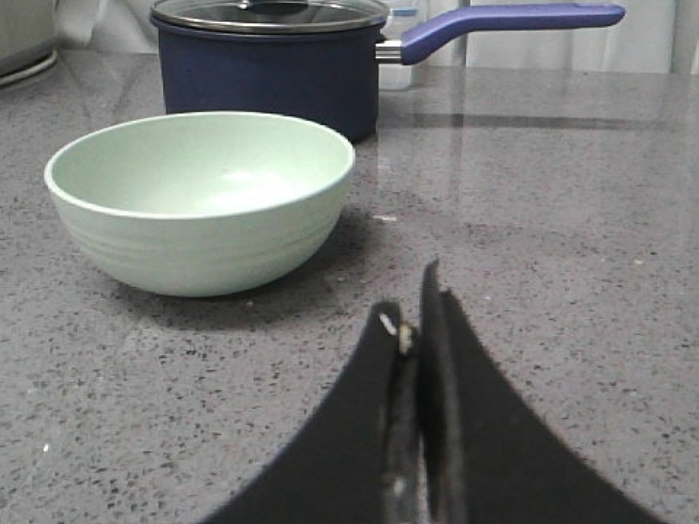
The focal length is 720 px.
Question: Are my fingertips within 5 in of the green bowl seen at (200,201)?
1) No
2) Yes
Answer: 1)

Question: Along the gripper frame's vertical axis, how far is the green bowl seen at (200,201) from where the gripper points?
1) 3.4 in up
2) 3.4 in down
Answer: 2)

